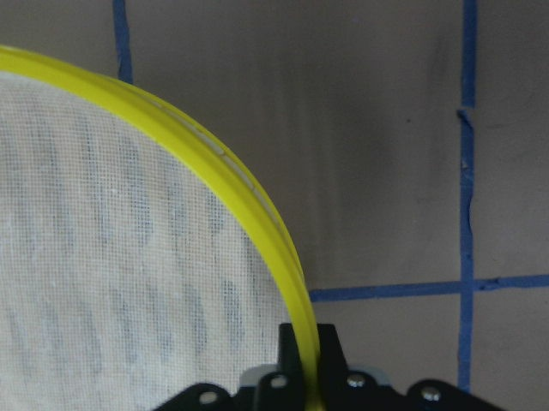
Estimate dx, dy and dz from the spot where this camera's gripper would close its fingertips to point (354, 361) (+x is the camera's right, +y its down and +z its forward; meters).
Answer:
(0.047, 0.064, 0.148)

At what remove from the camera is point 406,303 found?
0.993 ft

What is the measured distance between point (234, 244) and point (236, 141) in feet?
0.48

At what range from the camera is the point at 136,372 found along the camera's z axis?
165 millimetres

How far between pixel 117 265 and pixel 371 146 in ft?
0.64

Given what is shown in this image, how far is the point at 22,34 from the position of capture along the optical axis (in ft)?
0.89

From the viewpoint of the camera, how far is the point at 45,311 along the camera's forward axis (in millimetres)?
163

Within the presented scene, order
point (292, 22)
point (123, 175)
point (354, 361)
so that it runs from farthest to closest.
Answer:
point (354, 361) > point (292, 22) > point (123, 175)

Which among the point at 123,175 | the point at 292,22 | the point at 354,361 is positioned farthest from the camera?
the point at 354,361

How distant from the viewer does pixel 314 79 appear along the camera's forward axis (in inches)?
11.00

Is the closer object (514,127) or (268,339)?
(268,339)

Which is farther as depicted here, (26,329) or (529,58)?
(529,58)

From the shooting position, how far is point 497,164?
29.1cm

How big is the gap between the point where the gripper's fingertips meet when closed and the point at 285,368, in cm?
3.9

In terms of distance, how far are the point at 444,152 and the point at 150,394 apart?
24.3 cm

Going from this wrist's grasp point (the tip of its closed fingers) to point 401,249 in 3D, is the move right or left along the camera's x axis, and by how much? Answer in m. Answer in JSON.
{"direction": "right", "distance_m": 0.081}

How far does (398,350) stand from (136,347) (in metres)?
0.22

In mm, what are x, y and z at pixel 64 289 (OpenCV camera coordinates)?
(-87, 35, 161)

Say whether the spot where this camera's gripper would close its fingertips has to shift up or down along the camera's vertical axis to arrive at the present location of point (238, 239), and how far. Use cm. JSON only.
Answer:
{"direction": "up", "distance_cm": 4.6}

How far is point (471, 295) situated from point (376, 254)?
0.08 m

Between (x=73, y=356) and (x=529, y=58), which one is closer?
(x=73, y=356)

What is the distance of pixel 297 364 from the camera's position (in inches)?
4.98

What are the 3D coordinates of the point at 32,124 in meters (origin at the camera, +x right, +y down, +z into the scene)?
(-0.090, -0.028, 0.143)

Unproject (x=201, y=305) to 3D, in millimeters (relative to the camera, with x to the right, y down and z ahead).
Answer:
(-31, 41, 158)

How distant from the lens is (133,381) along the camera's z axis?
16.6 cm

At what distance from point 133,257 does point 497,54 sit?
0.28 m

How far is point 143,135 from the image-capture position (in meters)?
0.14
